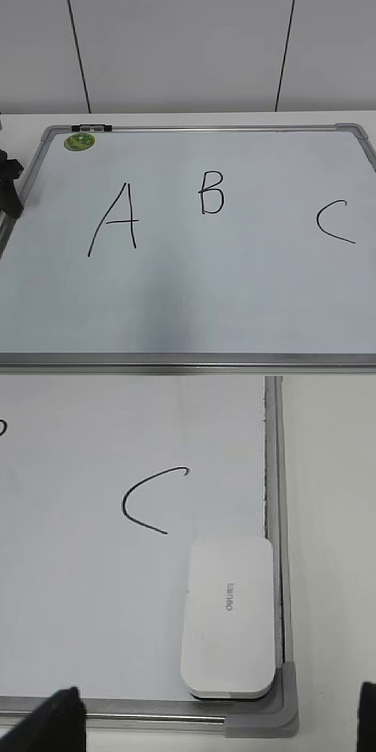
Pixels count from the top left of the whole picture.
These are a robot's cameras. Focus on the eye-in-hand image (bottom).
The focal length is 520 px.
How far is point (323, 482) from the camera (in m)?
0.464
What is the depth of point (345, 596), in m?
0.392
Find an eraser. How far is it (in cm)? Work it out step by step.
Location: (227, 615)
Endpoints: (184, 617), (275, 617)
Apparent size = 275 − 184 = 91 px
Physical size ≈ 6.2 cm
Distance = focal length × physical size / apparent size = 520 × 6.2 / 91 = 35.4 cm
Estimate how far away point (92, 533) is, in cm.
43.1
